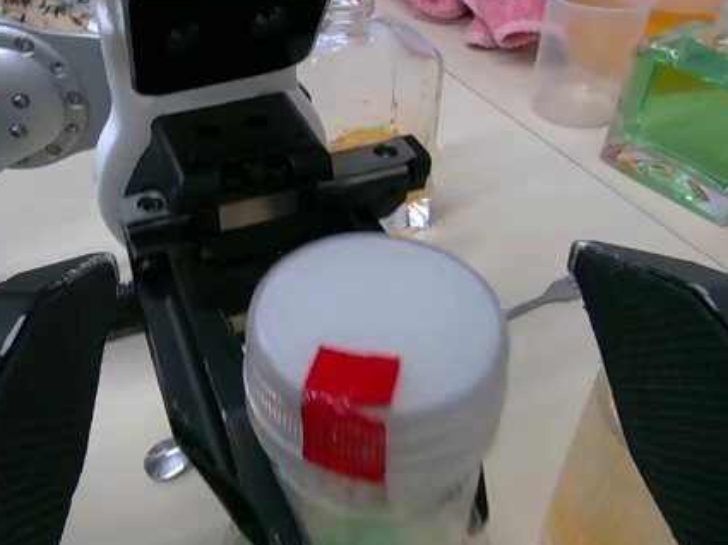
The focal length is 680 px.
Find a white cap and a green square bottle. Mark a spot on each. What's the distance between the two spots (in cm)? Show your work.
White cap: at (386, 295), depth ≈ 9.4 cm
Green square bottle: at (720, 105), depth ≈ 37.2 cm
Offset in the image plane ≈ 24.2 cm
Depth offset = 37.2 - 9.4 = 27.8 cm
Total distance = √(offset in the image plane² + depth offset²) = √(24.2² + 27.8²) = 36.9 cm
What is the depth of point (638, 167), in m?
0.425
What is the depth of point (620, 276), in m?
0.089
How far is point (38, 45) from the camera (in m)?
0.220
